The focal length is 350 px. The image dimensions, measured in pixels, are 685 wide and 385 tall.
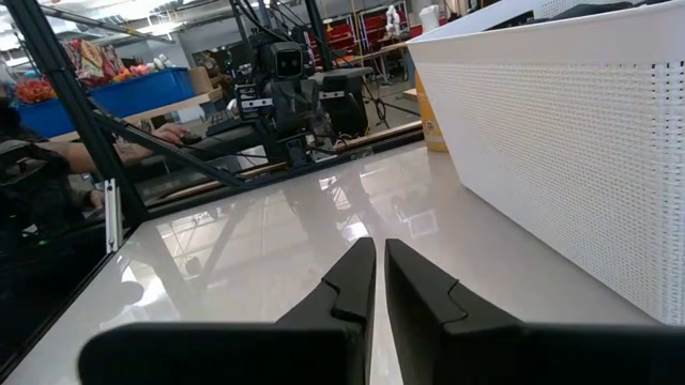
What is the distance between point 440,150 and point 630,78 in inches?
17.92

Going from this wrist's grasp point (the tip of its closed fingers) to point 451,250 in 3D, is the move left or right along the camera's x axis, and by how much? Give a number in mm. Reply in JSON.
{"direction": "right", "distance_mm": 101}

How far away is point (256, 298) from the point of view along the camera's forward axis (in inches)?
14.60

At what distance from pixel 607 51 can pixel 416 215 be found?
11.31 inches

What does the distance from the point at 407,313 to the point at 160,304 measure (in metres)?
0.415

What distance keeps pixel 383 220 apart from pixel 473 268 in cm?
14.8

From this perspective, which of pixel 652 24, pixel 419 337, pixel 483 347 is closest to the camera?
pixel 483 347

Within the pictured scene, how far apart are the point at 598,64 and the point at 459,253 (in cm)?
21.5

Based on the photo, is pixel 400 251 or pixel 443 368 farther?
pixel 400 251

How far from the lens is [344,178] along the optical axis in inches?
24.54

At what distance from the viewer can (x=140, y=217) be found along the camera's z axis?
2.254 ft

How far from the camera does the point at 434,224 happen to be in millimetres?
417

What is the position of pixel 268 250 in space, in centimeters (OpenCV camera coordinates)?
(-10.0, 7.5, 45.9)

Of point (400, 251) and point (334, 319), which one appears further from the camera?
point (400, 251)

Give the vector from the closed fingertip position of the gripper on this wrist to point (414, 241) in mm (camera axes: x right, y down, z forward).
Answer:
(70, 35, 283)

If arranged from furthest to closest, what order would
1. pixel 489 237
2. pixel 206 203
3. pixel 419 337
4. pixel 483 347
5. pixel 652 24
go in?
pixel 206 203 > pixel 489 237 > pixel 652 24 > pixel 419 337 > pixel 483 347

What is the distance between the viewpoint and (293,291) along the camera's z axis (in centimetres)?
36.8

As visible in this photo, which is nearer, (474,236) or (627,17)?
(627,17)

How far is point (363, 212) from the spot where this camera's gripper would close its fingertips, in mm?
383

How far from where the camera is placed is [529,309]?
271 mm

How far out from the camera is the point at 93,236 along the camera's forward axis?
65.4 cm

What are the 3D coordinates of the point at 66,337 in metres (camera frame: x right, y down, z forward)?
(-0.316, 0.163, 0.391)

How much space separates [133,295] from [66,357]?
0.302 ft

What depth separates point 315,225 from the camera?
48.9cm

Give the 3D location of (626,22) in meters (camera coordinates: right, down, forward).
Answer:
(0.135, -0.082, 0.164)

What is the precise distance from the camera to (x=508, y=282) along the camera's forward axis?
0.302 meters

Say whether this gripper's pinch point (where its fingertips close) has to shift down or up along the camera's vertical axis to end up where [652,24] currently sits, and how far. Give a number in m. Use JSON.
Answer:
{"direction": "up", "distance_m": 0.096}
